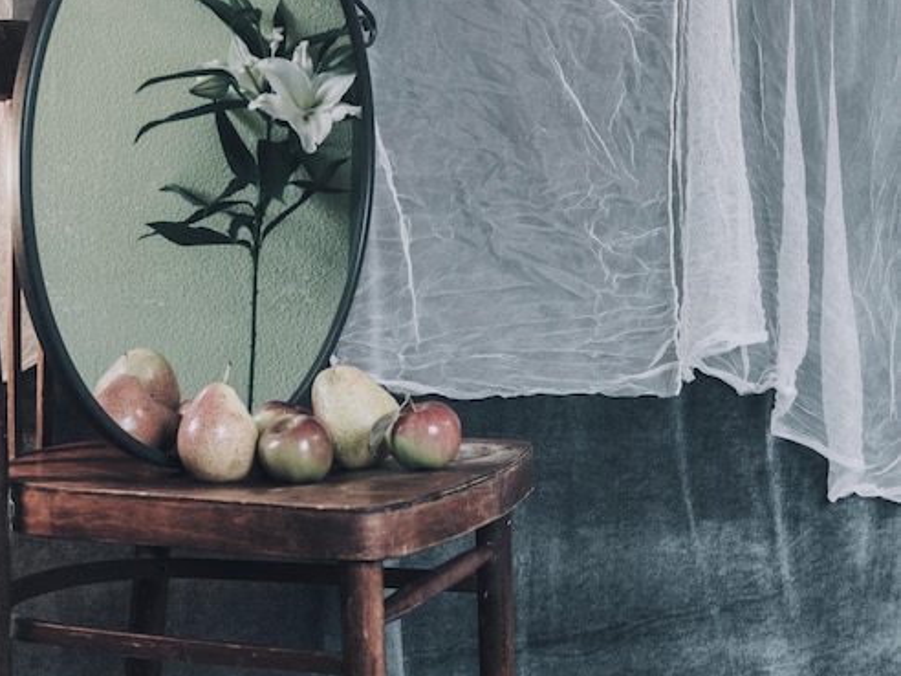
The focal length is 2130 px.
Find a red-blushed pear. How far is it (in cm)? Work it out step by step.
Location: (352, 414)
Edges: (336, 365), (370, 466)
Apparent size = √((370 − 336)² + (466 − 365)²) = 107 px
Real size ≈ 9.0 cm
Distance from the camera = focal length × real size / apparent size = 2130 × 9.0 / 107 = 179.2 cm
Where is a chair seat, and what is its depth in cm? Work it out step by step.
Location: (266, 506)
Edges: (13, 502), (530, 491)
Apparent size = √((530 − 13)² + (502 − 491)²) = 517 px
Real size ≈ 40.7 cm
Distance from the camera = focal length × real size / apparent size = 2130 × 40.7 / 517 = 167.7 cm
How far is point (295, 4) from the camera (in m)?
1.966
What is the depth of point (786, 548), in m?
2.241
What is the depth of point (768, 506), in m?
2.233
